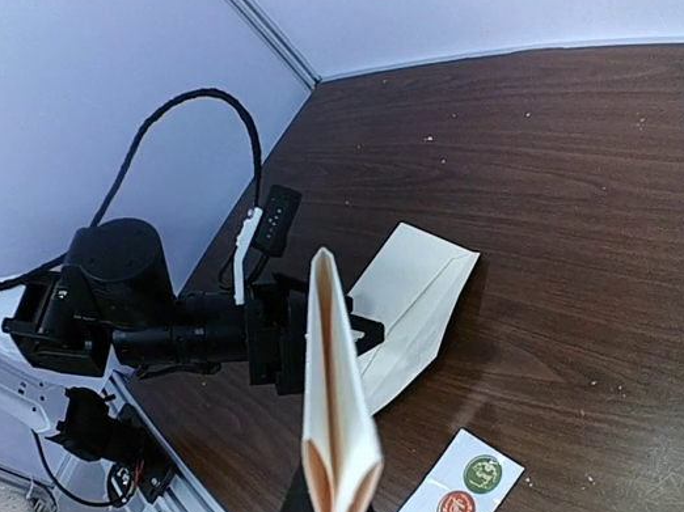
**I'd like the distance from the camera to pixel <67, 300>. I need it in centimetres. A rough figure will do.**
roughly 30 cm

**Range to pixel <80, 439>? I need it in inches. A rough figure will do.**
roughly 18 in

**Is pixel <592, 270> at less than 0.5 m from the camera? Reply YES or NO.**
YES

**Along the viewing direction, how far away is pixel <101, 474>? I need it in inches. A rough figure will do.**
roughly 23 in

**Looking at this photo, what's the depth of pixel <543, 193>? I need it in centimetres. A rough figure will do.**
roughly 42 cm

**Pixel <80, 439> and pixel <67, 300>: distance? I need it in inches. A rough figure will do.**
roughly 11 in

